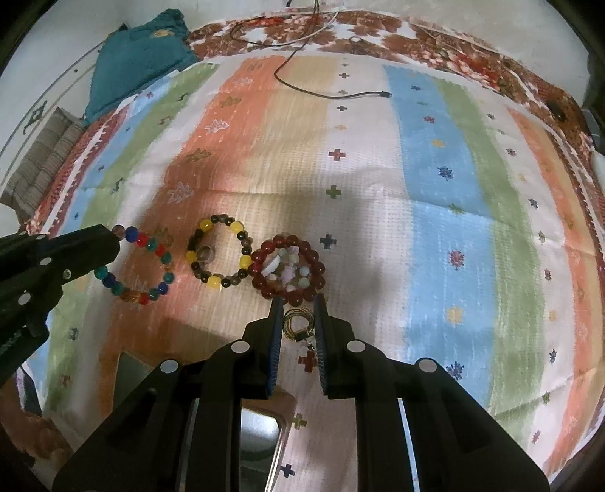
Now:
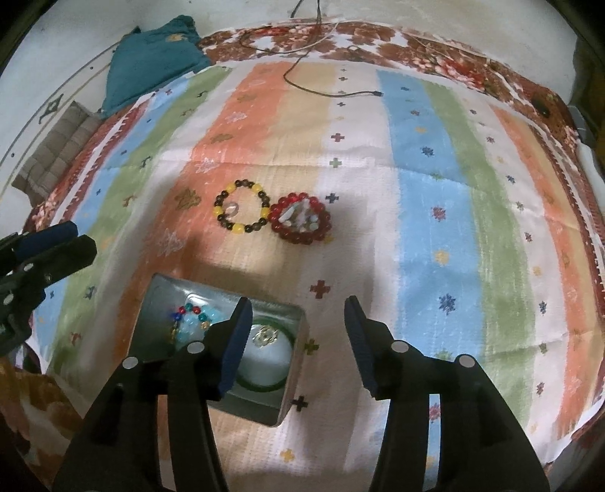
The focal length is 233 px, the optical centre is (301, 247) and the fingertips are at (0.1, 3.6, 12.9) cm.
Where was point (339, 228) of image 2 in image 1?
[335, 285]
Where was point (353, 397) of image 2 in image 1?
[341, 469]
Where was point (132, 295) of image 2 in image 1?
[110, 351]
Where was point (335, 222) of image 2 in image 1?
[330, 277]
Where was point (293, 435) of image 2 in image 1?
out of view
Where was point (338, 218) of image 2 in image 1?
[334, 270]
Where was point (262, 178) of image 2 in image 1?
[243, 212]
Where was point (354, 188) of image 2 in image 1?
[356, 229]
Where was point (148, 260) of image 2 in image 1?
[121, 313]
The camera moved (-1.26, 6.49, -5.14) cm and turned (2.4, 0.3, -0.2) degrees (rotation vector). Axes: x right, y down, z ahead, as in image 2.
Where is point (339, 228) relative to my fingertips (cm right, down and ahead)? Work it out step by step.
Match in image 1: (335, 285)
Lens distortion: small
Corrected for the turn = (335, 285) rotated by (-2.4, -0.3, 0.2) degrees = (334, 295)
Shift in y = 295 - 228 = 67 px
Pixels from centre = 295 - 247 = 48 px
Depth = (focal length × move down - pixels from centre × move ahead) / shift = (233 × 6.49 - 48 × (-5.14)) / 67 = (1512.17 - (-246.72)) / 67 = 1758.89 / 67 = 26.3 cm
Right of the camera = (x - centre x) × depth / focal length = (339 - 301) × 26.3 / 233 = 4.3 cm
Down from the camera = (y - centre y) × depth / focal length = (228 - 247) × 26.3 / 233 = -2.1 cm
From the fingertips = (right, down, depth) - fingertips = (4.3, -2.1, 26.3) - (0.1, 3.6, 12.9) = (4.2, -5.7, 13.4) cm
If I closed now, would that point be between the fingertips? no
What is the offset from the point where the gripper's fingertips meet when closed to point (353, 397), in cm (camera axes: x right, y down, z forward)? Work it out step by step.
Match in image 1: (341, 469)
Lens distortion: too large to triangulate
Depth ≈ 17.6 cm
Right of the camera ≈ 4.7 cm
Down from the camera ≈ 13.6 cm
From the fingertips = (right, down, depth) - fingertips = (4.7, 13.6, 17.6) - (0.1, 3.6, 12.9) = (4.6, 10.0, 4.7) cm
If I closed now, would that point be between the fingertips? no
